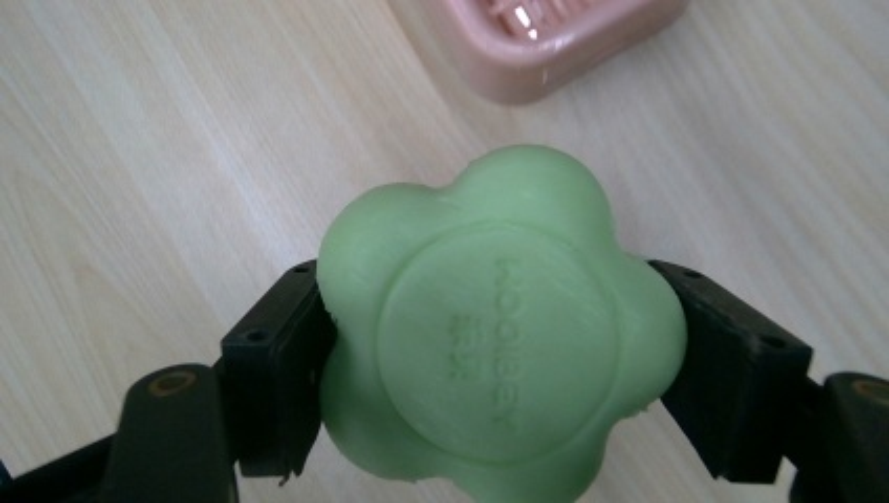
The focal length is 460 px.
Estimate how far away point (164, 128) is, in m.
0.171
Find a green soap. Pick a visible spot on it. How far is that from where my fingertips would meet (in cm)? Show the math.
Where the fingertips would meet: at (479, 277), depth ≈ 11.2 cm
Green soap: at (510, 325), depth ≈ 6.8 cm
Forward = object depth − fingertip depth = 6.8 − 11.2 = -4.4 cm
Right of the fingertips ≈ 0.1 cm
Down from the fingertips ≈ 0.5 cm
Straight-line distance = √(forward² + right² + down²) = √((-4.4)² + 0.1² + 0.5²) = 4.4 cm
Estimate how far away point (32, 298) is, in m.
0.177
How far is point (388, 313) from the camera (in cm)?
6.9
